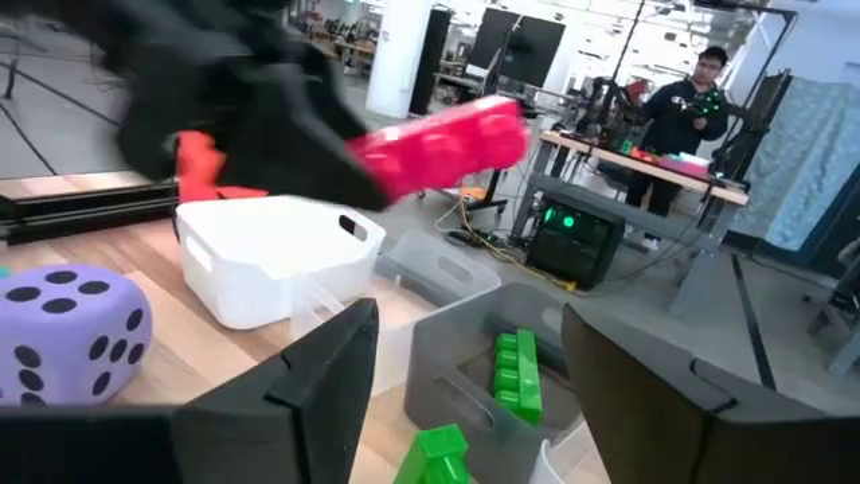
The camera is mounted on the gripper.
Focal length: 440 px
Question: I want to point straight at the bins at (469,390). In my camera view, up or down?
Answer: Down.

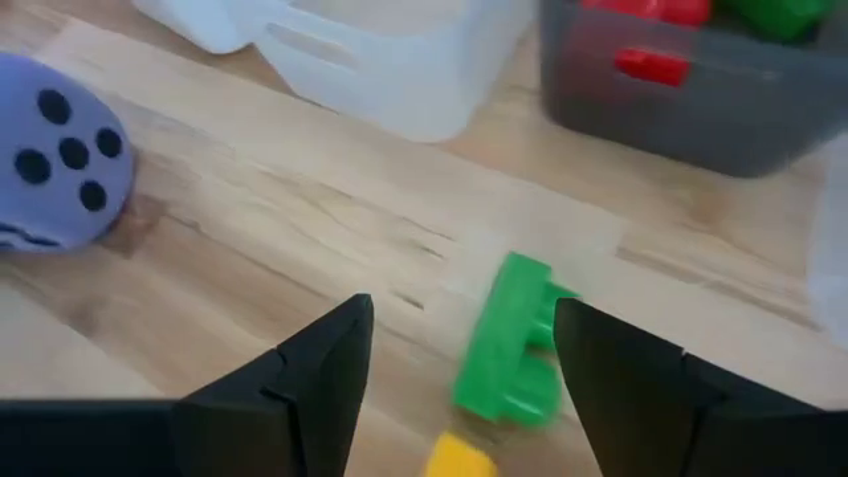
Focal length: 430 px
Question: I want to point straight at the yellow brick at (456,456). In my camera view, up or down?
Answer: Down.

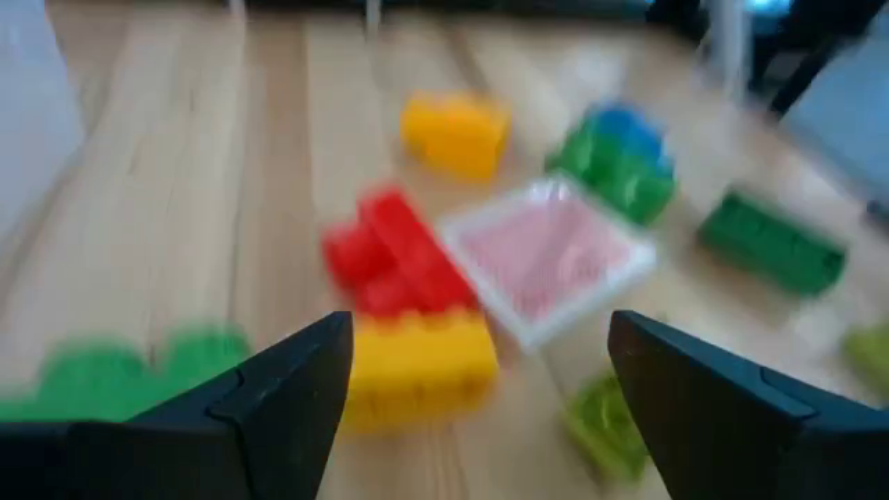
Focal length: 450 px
Question: I want to point straight at the yellow brick at (418,364). In my camera view, up or down?
Answer: Down.

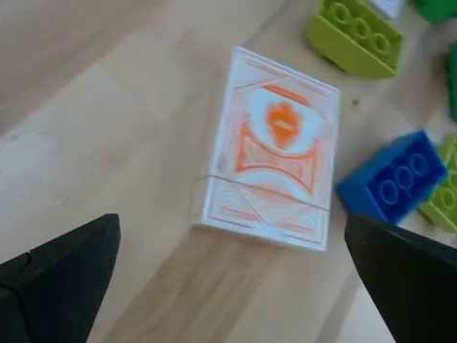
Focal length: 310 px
Question: I want to point straight at the card deck at (269,151). In my camera view, up or down?
Answer: Up.

